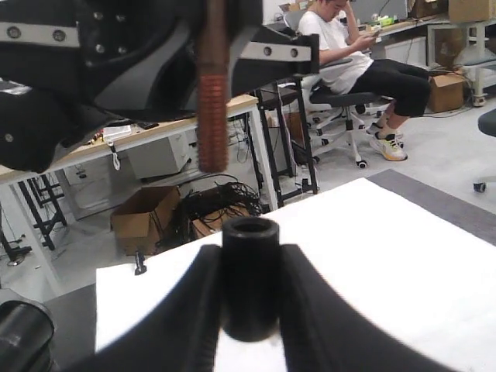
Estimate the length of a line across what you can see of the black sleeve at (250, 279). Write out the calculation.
Actual span ≈ 3.5 cm
Opposite edges: (250, 216), (250, 342)
Apparent span = 342 - 216 = 126 px
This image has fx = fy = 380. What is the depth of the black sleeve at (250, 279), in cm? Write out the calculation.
Depth = focal length * actual span / apparent span = 380 * 3.5 / 126 = 10.6 cm
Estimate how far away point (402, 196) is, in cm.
77.5
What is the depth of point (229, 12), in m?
0.108
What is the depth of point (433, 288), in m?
0.529
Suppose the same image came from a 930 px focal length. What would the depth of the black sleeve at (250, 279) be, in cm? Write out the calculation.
Depth = focal length * actual span / apparent span = 930 * 3.5 / 126 = 25.8 cm
